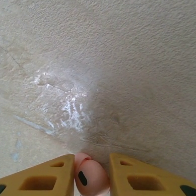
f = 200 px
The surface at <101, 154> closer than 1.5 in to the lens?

No.

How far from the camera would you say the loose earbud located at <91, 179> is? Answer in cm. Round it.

Depth: 9 cm.

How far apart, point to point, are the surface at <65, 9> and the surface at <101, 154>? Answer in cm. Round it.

Roughly 7 cm.

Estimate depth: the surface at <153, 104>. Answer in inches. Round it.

The depth is 3 in.

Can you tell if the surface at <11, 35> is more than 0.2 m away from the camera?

No.

